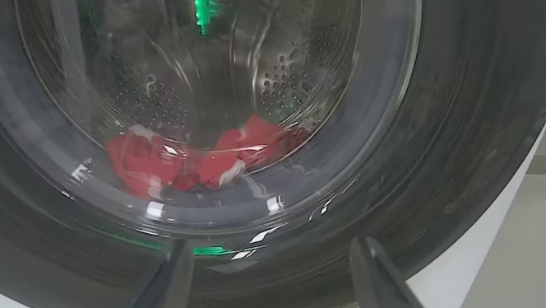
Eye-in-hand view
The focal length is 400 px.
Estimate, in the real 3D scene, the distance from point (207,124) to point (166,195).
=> 80 millimetres
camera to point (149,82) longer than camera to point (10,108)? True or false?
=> True
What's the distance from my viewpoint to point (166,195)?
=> 367 millimetres
